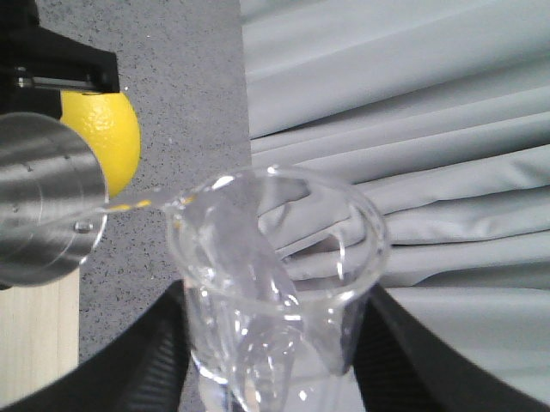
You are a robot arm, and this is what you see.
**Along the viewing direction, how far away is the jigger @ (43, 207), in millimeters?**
I'd say 130mm.

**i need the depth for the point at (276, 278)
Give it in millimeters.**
136mm, roughly.

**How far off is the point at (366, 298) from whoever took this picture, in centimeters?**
About 10.3cm.

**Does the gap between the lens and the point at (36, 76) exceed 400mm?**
No

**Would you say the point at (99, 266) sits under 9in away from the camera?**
No

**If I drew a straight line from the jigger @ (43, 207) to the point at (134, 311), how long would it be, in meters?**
That's roughly 0.267m.

